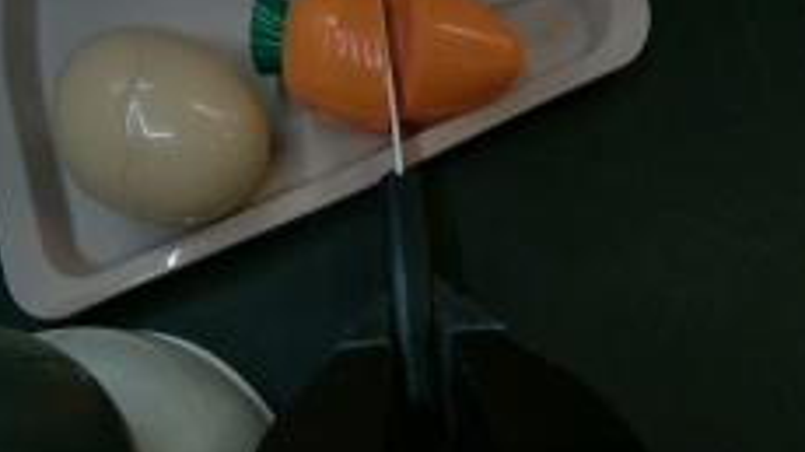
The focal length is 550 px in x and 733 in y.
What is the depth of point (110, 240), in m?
0.18
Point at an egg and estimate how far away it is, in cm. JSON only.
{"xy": [159, 124], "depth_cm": 15.6}
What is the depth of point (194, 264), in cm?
18.3
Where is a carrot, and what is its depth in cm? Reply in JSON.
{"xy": [449, 54], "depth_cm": 17.0}
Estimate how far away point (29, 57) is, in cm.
20.0
